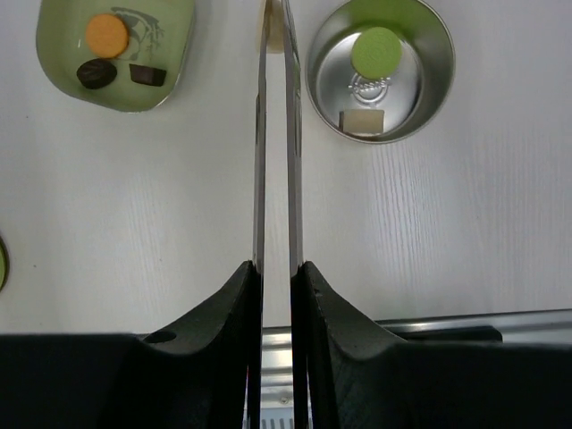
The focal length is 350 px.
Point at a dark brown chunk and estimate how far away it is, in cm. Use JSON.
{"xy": [96, 73], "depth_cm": 33.9}
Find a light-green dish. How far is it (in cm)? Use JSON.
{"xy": [159, 24], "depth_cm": 34.2}
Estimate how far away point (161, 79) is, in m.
0.34
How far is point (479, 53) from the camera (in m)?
0.32
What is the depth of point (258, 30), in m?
0.34
